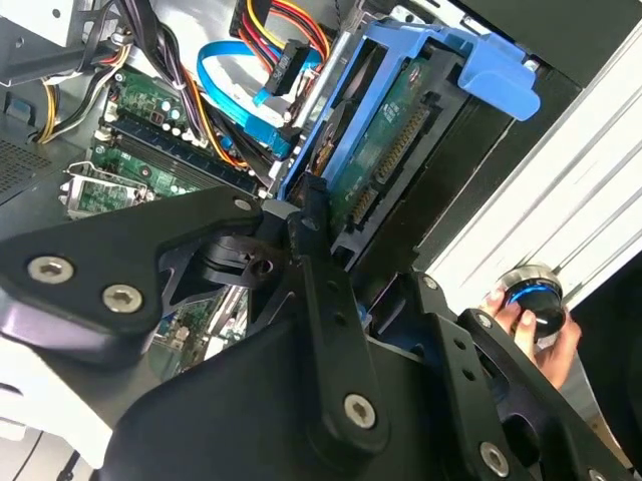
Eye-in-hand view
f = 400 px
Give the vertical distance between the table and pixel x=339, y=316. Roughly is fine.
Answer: approximately 301 mm
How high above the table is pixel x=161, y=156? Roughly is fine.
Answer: approximately 33 mm
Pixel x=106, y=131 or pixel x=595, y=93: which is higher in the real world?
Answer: pixel x=106, y=131
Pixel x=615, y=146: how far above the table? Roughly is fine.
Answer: approximately 0 mm
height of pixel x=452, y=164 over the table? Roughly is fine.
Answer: approximately 262 mm
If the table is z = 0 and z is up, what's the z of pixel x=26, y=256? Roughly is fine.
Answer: approximately 311 mm
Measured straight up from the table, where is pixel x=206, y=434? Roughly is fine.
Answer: approximately 329 mm
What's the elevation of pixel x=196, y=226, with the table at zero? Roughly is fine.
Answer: approximately 284 mm
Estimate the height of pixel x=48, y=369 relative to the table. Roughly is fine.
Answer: approximately 323 mm
